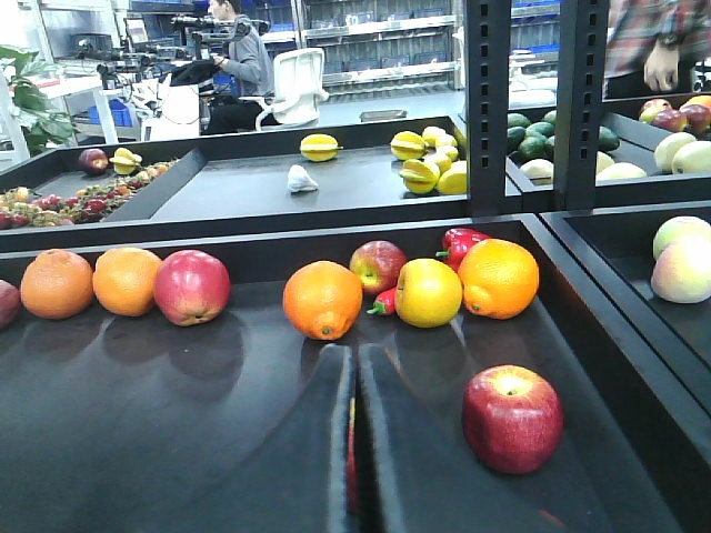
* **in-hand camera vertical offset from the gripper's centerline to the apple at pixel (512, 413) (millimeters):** down 195
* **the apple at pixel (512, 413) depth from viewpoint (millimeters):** 418
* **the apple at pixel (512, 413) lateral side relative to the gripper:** right
